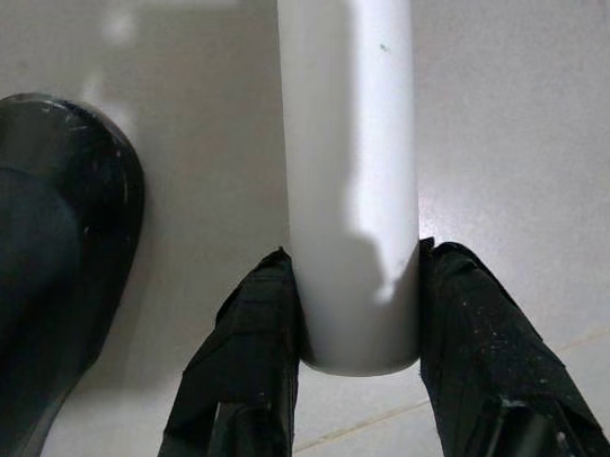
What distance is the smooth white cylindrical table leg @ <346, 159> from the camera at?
About 8.2 cm.
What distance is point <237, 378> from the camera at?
About 6.6 cm.
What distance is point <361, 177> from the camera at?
About 8.2 cm.
